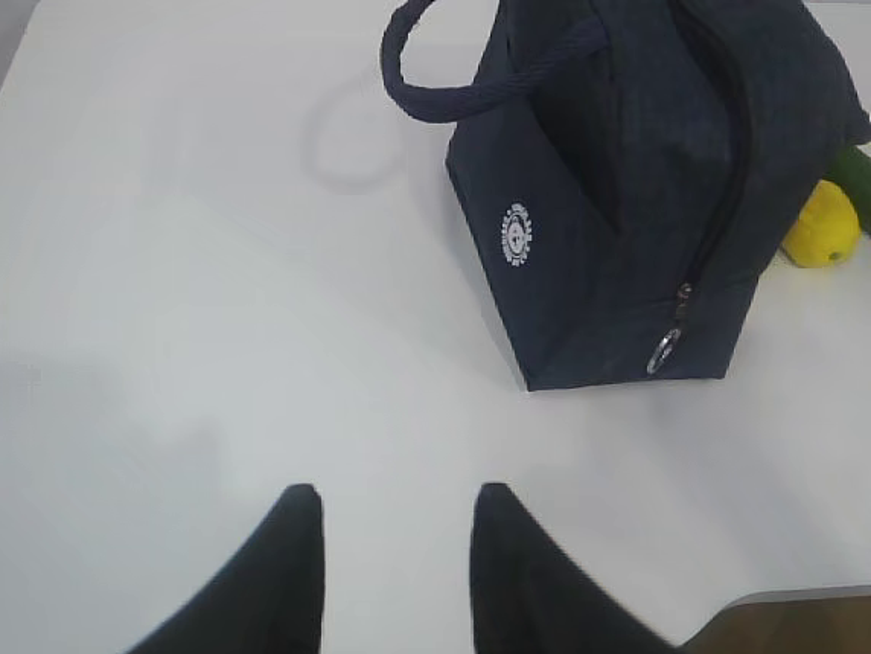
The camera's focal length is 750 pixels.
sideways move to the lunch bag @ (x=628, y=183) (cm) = right 9.6
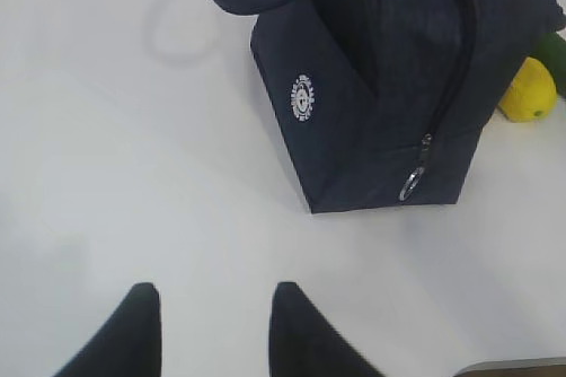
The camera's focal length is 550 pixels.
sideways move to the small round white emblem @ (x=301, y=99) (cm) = right 6.6
